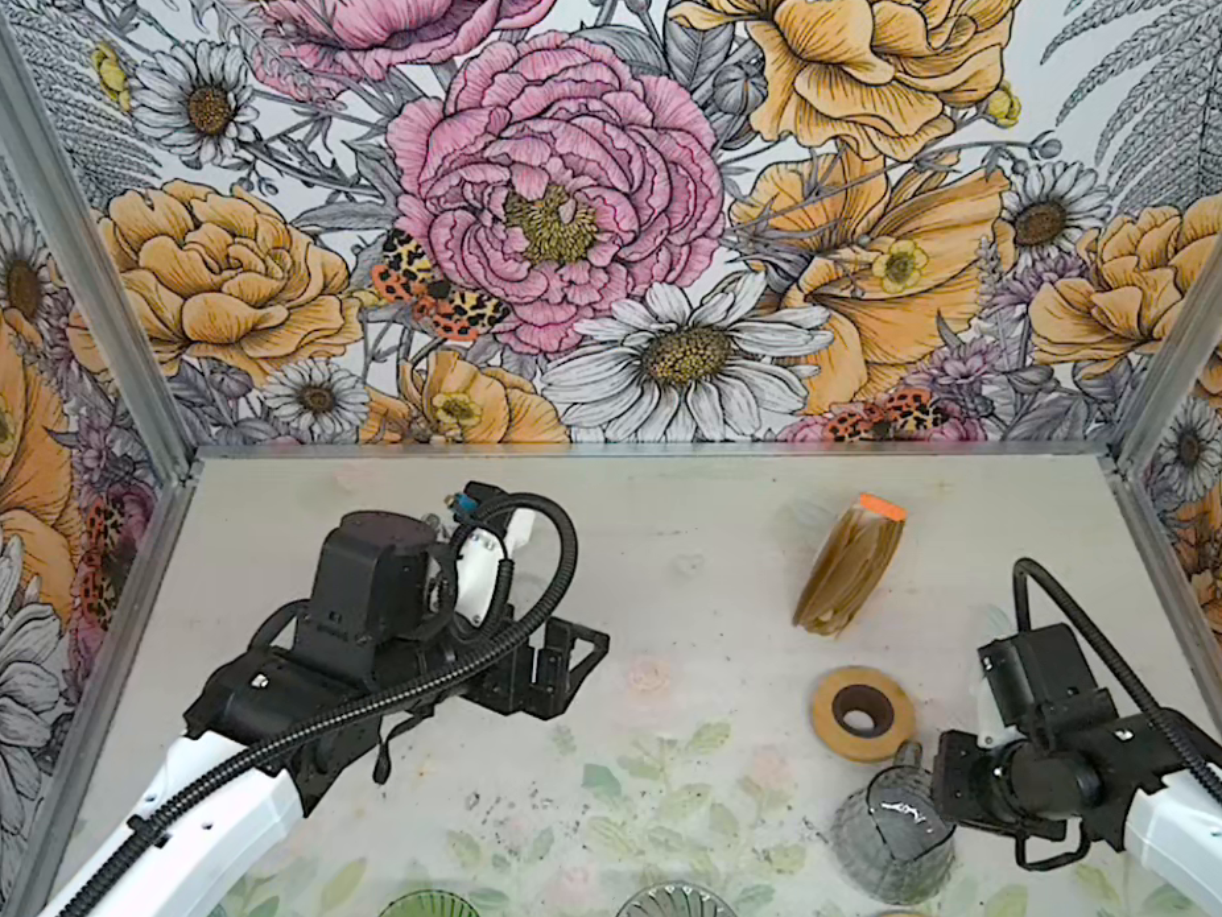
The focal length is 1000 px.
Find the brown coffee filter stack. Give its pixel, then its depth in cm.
(851, 558), 104.7 cm
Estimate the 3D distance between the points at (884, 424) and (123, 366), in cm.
91.4
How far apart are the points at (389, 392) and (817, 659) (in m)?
0.600
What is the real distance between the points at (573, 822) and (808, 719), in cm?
25.6
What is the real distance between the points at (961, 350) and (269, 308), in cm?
80.3
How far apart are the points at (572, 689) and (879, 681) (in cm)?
45.6
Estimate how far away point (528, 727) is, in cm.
99.9
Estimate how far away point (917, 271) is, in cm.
109.7
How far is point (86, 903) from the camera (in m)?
0.441
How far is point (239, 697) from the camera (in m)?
0.532
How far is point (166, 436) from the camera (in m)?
1.238
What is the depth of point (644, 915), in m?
0.805
